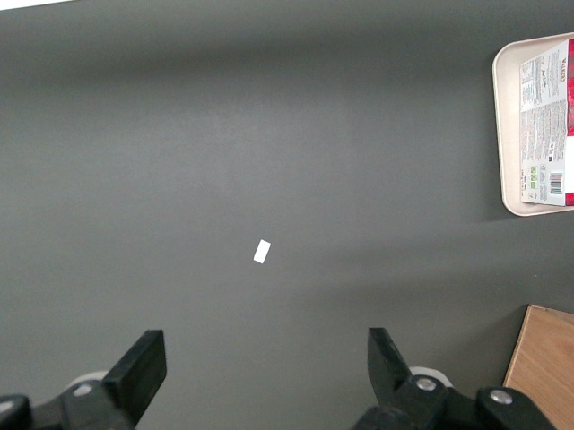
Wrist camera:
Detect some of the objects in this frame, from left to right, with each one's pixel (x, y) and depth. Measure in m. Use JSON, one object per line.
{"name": "small white paper piece", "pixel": [263, 248], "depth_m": 0.577}
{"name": "white plastic tray", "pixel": [508, 61], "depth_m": 0.523}
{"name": "red and white box", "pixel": [546, 80], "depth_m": 0.472}

